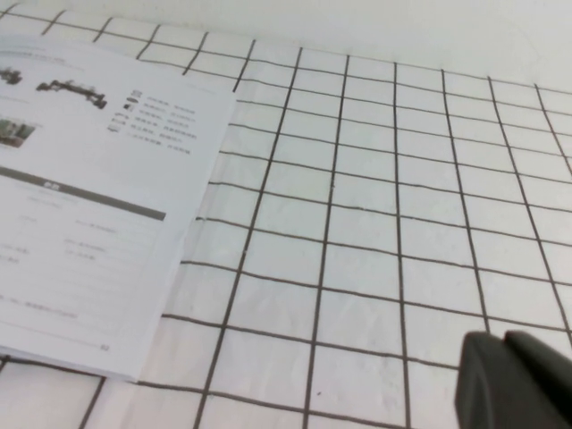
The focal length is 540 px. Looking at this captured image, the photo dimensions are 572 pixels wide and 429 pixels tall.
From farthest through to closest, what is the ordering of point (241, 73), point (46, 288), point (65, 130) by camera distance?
point (241, 73)
point (65, 130)
point (46, 288)

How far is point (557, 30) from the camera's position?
51.5 centimetres

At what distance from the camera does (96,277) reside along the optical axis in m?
0.29

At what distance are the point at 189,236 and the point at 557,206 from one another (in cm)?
27.4

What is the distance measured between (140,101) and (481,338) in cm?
36.3

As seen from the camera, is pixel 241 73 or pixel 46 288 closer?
pixel 46 288

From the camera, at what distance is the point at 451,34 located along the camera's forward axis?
528mm

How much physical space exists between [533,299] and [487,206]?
3.35 inches

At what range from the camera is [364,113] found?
467 mm

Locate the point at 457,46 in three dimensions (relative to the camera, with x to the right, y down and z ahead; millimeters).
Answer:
(169, -177, 535)

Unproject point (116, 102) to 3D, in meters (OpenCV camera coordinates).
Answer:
(-0.125, -0.093, 0.408)

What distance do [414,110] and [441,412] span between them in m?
0.29

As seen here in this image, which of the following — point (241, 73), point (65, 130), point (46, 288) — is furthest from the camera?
point (241, 73)

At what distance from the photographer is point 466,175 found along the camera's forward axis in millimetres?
421

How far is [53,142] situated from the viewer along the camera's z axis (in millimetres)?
355

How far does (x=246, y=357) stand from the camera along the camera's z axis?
10.82 inches

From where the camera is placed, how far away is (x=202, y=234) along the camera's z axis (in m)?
0.33

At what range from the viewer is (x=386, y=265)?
337 mm

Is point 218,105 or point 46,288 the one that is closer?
point 46,288

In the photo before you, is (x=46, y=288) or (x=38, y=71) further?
(x=38, y=71)

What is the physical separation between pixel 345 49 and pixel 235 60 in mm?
118

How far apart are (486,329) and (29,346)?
241 mm

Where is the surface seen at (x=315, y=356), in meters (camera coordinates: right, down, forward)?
(0.016, 0.067, 0.282)
